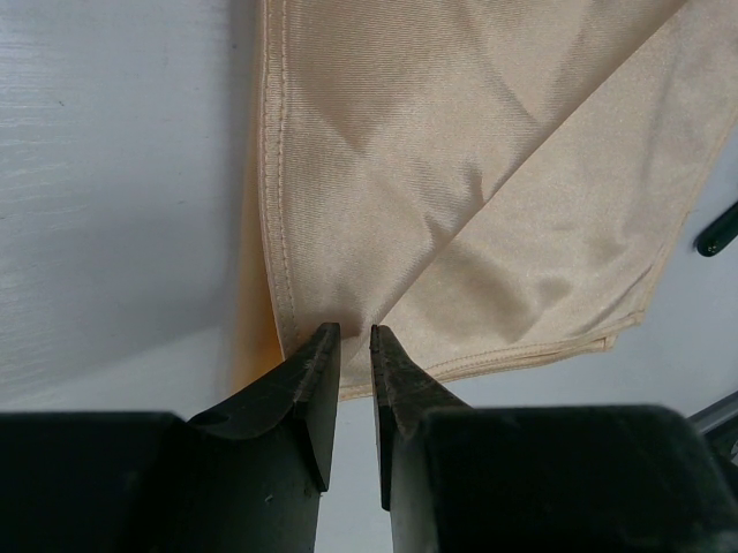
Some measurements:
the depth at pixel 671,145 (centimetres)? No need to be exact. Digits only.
22
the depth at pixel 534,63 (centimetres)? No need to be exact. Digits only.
16
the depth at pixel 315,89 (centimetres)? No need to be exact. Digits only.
13
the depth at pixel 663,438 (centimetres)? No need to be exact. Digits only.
3
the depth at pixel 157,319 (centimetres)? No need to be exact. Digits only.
14
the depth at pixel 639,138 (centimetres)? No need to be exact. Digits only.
21
